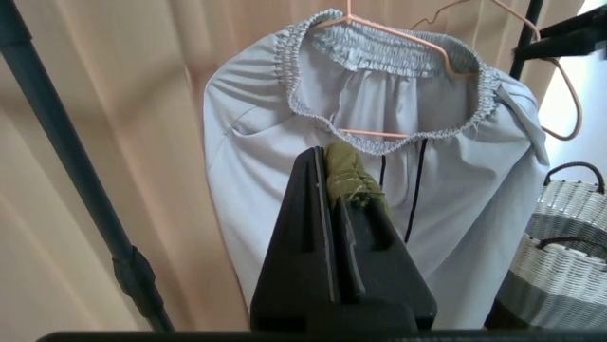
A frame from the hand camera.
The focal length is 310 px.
* **true distance the spot at (91, 93) to the spot at (256, 87):** 24.0 cm
* **the spot at (348, 234) / the spot at (391, 192) distance:** 33.2 cm
* **sensor-to-spot at (487, 244) distance:** 42.3 cm
* **distance from camera to the spot at (256, 87):** 40.3 cm
* **camera range to the spot at (348, 234):** 8.8 cm
* **nearest pick (the spot at (391, 192), the spot at (303, 216)):** the spot at (303, 216)
* **the spot at (587, 317) distance to camera:** 77.4 cm
